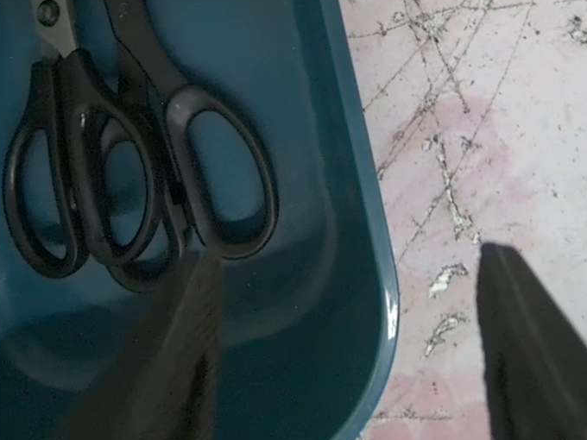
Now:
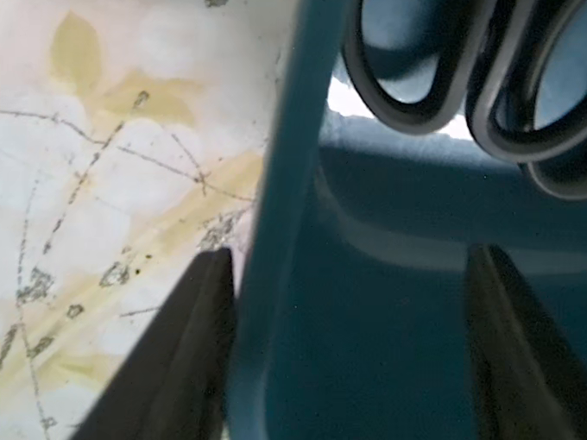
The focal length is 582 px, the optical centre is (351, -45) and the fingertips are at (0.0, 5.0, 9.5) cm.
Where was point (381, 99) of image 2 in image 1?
[45, 262]
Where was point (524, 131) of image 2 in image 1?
[117, 249]
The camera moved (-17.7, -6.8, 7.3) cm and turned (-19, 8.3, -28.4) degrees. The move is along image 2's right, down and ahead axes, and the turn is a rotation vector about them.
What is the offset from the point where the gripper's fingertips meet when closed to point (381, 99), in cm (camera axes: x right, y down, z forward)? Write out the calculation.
Match in image 1: (45, 262)
Lens distortion: small
Without the rotation = (45, 262) rotated by (19, -8.3, 28.4) degrees = (-113, -130)
Parallax in x = -113 - 381 = -494 px
Pixels from centre = -113 - 351 = -464 px
Depth = (focal length · move right - pixels from centre · move ahead) / parallax = (582 · (-17.7) - (-464) · 7.3) / (-494) = (-10301.4 - (-3387.2)) / (-494) = -6914.2 / (-494) = 14.0 cm
Right of the camera ≈ 0.7 cm
Down from the camera ≈ 3.2 cm
From the fingertips = (right, down, depth) - fingertips = (0.7, 3.2, 14.0) - (0.0, 5.0, 9.5) = (0.7, -1.8, 4.5) cm
If I closed now, would that point be between the fingertips? no
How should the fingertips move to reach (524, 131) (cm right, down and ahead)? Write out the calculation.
Match in image 1: (117, 249)
Lens distortion: small
Without the rotation = (117, 249) rotated by (19, -8.3, 28.4) degrees = (-33, -107)
Parallax in x = -33 - 524 = -557 px
Pixels from centre = -33 - 351 = -384 px
Depth = (focal length · move right - pixels from centre · move ahead) / parallax = (582 · (-17.7) - (-384) · 7.3) / (-557) = (-10301.4 - (-2803.2)) / (-557) = -7498.2 / (-557) = 13.5 cm
Right of the camera ≈ 4.0 cm
Down from the camera ≈ 3.8 cm
From the fingertips = (right, down, depth) - fingertips = (4.0, 3.8, 13.5) - (0.0, 5.0, 9.5) = (4.0, -1.2, 4.0) cm
If I closed now, would that point be between the fingertips? no
